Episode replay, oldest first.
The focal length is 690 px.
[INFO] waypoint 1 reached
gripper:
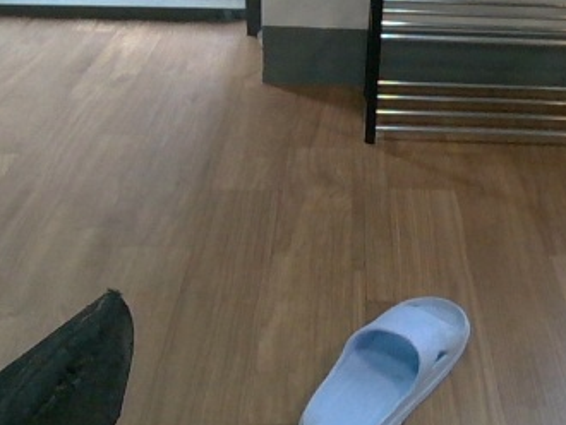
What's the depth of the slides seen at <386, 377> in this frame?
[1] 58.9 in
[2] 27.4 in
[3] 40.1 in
[2] 27.4 in
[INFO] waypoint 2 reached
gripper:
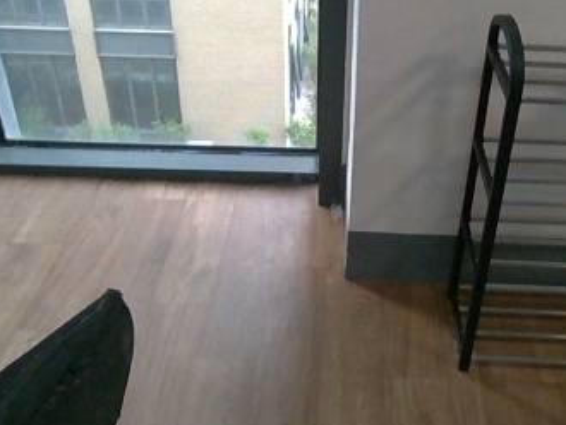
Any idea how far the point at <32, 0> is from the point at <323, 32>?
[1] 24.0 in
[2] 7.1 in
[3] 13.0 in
[1] 24.0 in
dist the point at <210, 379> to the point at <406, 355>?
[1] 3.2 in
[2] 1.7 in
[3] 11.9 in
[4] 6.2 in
[3] 11.9 in
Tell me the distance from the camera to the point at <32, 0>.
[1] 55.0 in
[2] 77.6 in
[1] 55.0 in
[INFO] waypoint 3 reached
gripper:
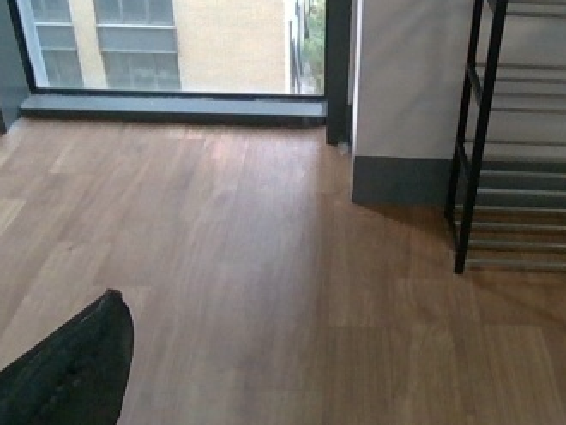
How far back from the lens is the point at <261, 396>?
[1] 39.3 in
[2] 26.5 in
[1] 39.3 in
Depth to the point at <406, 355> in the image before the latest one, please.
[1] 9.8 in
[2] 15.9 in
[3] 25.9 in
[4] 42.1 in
[4] 42.1 in
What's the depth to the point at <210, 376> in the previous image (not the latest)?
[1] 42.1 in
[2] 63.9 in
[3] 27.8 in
[1] 42.1 in
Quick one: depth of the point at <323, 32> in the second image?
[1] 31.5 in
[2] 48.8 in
[2] 48.8 in
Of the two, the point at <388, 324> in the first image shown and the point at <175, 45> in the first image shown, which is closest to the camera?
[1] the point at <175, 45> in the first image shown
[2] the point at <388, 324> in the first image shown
[2] the point at <388, 324> in the first image shown
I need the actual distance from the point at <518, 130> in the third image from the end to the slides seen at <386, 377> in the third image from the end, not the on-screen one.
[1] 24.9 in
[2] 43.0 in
[1] 24.9 in
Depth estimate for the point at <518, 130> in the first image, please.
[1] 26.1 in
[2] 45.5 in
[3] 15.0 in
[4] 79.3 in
[2] 45.5 in
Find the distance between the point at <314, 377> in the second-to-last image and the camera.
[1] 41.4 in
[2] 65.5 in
[1] 41.4 in
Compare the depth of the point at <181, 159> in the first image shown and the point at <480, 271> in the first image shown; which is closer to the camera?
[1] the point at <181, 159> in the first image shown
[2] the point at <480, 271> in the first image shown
[2] the point at <480, 271> in the first image shown
